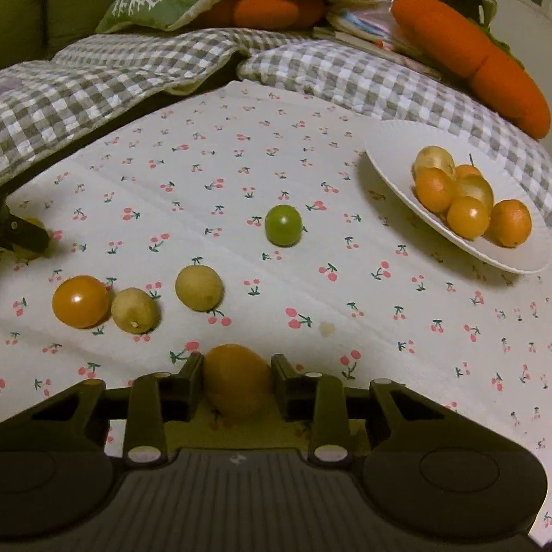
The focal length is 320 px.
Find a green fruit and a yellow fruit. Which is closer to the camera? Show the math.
Green fruit: pixel (283, 219), depth ~ 20.5 cm
Yellow fruit: pixel (238, 378), depth ~ 12.3 cm
Depths: 12.3 < 20.5
Answer: yellow fruit
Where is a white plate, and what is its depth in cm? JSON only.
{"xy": [393, 142], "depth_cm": 25.8}
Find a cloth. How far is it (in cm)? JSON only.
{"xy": [372, 296], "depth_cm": 19.4}
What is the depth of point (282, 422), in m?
0.149
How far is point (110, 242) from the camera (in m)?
0.217
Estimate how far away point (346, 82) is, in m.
0.342
